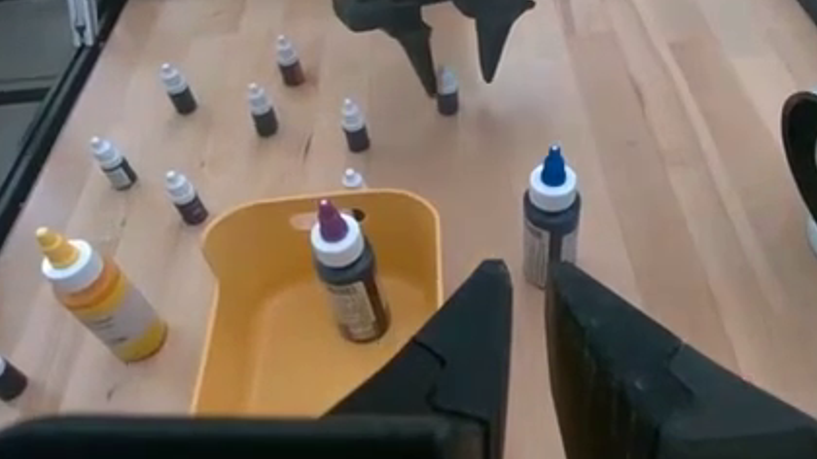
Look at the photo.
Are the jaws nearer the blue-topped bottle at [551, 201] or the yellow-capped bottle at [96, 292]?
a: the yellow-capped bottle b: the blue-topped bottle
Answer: b
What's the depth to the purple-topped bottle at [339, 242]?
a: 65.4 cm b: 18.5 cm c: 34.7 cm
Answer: c
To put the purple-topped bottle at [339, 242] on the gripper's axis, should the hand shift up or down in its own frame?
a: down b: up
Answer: a
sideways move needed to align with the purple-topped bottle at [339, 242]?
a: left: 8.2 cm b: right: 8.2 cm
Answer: a
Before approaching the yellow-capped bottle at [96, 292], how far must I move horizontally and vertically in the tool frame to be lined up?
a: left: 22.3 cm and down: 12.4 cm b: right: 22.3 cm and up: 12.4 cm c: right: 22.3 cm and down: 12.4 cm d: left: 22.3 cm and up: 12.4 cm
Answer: a
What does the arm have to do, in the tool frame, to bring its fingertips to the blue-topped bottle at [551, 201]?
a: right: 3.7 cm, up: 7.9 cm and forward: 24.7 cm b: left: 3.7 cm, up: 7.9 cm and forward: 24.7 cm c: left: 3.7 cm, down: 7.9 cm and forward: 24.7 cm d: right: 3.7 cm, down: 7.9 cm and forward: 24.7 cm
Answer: d
